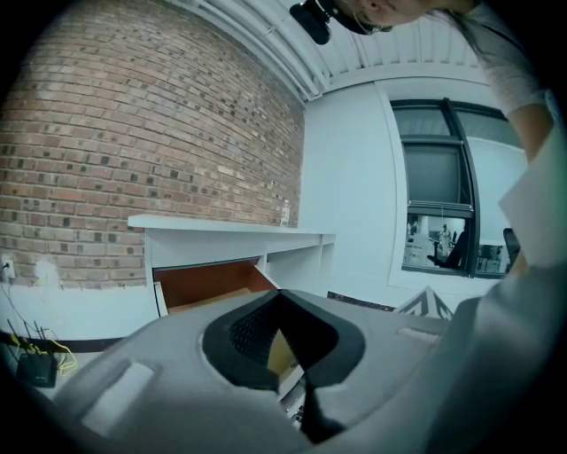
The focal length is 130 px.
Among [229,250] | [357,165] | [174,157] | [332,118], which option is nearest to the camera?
[229,250]

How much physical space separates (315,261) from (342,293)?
0.73 metres

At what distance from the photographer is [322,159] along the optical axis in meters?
1.46

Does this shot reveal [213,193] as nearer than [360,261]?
Yes

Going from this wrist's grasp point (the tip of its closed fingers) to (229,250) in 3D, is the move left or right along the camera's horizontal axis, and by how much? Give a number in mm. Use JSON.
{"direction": "left", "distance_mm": 135}

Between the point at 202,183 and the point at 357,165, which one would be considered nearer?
the point at 202,183

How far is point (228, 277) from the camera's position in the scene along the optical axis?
35.8 cm

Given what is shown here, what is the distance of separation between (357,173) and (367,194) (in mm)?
249

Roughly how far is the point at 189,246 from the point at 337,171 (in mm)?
1511

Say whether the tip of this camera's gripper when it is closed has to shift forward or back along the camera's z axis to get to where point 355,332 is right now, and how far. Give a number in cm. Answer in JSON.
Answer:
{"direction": "back", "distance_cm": 6.7}

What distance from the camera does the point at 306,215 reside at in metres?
1.55

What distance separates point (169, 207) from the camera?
598mm

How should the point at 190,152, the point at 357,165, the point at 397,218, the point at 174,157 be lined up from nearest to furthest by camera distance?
the point at 174,157 → the point at 190,152 → the point at 397,218 → the point at 357,165

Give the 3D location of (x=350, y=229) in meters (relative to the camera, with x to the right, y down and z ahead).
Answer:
(0.701, 0.043, 1.242)

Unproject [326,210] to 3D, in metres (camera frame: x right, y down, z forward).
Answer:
(0.506, -0.157, 1.409)

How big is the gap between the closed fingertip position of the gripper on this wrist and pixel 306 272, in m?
0.83

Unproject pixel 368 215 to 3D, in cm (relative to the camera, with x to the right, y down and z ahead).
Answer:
(84.4, -9.5, 114.7)

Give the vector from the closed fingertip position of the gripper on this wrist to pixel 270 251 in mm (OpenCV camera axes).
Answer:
(-41, 41, 359)

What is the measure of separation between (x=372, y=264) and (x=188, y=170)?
161.7cm

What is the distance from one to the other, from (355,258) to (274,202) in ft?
3.17

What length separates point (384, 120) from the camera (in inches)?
39.65

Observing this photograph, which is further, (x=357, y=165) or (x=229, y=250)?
(x=357, y=165)

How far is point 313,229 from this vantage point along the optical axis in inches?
58.78

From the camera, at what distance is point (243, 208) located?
99.3 cm

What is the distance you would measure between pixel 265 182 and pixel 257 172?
0.12 meters

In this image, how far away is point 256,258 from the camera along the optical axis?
1.364 feet

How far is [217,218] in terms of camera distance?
83.6 cm
